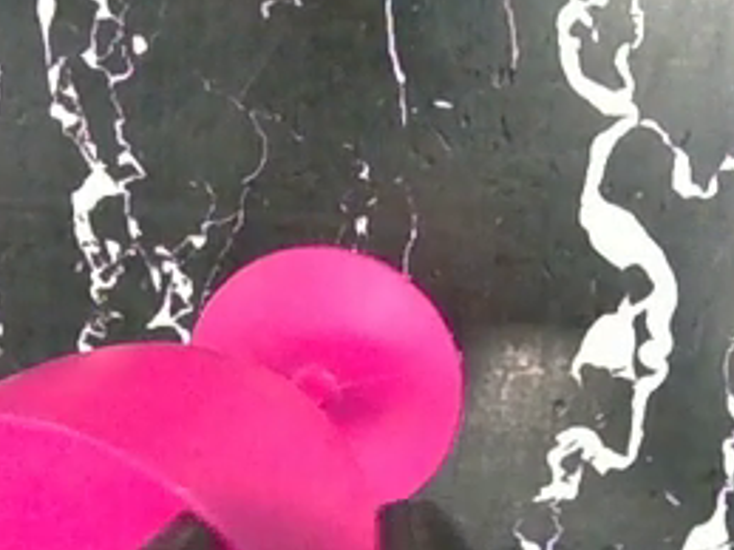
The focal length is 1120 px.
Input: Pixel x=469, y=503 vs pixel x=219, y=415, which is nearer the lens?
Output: pixel x=219, y=415
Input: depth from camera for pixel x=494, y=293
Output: 28.2 centimeters
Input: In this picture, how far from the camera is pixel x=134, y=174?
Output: 29.7 centimeters
